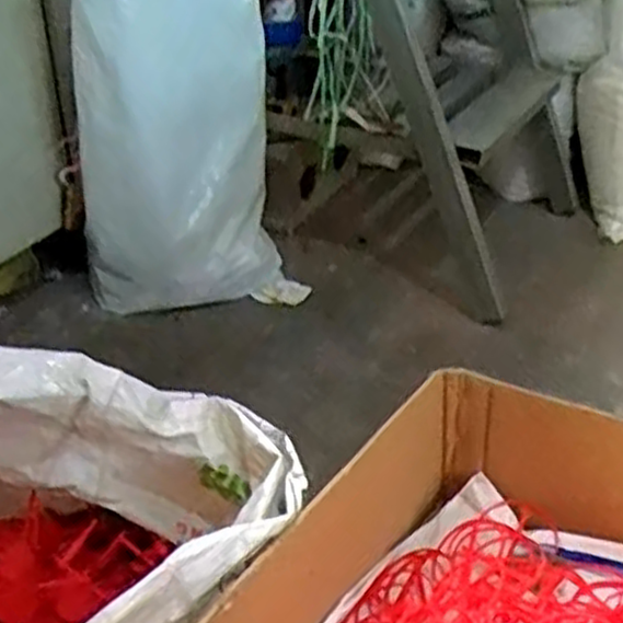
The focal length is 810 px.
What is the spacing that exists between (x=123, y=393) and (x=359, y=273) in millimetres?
868

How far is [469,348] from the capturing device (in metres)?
1.438

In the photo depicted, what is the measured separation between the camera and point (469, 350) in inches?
56.56

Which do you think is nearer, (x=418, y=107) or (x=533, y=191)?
(x=418, y=107)

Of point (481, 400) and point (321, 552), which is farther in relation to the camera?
point (481, 400)

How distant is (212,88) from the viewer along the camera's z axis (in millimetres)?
1376

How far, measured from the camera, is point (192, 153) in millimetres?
1355

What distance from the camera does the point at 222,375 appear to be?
4.385 ft

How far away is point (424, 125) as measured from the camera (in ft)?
4.631

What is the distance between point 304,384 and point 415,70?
55.7cm

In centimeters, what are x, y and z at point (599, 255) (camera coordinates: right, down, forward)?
(59.7, -11.4, 170.7)

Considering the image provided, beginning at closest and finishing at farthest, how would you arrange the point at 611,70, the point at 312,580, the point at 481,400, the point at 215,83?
the point at 312,580 → the point at 481,400 → the point at 215,83 → the point at 611,70

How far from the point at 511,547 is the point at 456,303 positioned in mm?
720

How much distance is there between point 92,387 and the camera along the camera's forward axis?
2.623ft

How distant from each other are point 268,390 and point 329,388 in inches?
4.07

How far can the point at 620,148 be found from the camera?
1705 millimetres

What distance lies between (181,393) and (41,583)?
0.794 ft

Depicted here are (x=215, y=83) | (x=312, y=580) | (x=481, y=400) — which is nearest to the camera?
(x=312, y=580)

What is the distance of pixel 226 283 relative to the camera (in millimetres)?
1467

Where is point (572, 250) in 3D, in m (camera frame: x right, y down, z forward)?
(0.549, -0.127, 1.735)

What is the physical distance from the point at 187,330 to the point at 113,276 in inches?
6.73

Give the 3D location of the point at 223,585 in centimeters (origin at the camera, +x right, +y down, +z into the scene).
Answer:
(-7.3, 22.8, 65.9)
